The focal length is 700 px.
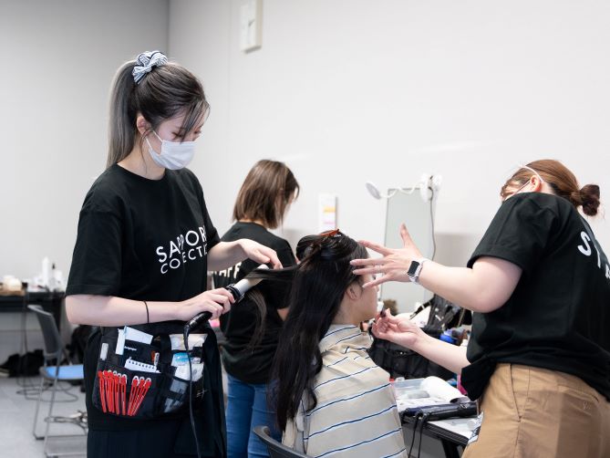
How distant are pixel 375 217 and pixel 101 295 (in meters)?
2.21

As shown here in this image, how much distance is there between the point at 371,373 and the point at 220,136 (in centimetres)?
368

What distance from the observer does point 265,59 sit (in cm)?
457

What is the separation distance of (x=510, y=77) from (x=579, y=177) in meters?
0.52

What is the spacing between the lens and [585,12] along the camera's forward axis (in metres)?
2.49

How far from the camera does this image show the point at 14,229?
5738 mm

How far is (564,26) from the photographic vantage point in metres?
2.56

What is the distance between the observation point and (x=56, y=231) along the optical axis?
5.90 m

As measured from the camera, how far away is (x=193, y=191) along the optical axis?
5.98 feet

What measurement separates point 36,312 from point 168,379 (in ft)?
9.57

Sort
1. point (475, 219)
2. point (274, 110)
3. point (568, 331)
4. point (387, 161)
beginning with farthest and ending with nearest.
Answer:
point (274, 110), point (387, 161), point (475, 219), point (568, 331)

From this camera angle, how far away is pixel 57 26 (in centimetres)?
584

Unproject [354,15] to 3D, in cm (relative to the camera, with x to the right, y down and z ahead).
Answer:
(26, -112, 370)

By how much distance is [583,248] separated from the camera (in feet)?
4.76

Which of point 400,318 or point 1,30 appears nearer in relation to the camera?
point 400,318

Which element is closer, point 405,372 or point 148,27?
point 405,372

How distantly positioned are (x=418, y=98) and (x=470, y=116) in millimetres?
350

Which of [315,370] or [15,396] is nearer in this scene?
[315,370]

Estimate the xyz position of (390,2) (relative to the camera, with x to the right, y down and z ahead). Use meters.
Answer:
(0.42, -1.11, 3.45)

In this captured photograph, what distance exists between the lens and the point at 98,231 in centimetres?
150

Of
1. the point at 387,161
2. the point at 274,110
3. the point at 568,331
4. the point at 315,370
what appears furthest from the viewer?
the point at 274,110

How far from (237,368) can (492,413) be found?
4.00 feet

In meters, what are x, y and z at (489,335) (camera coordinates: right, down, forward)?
(0.39, 0.23, 1.50)
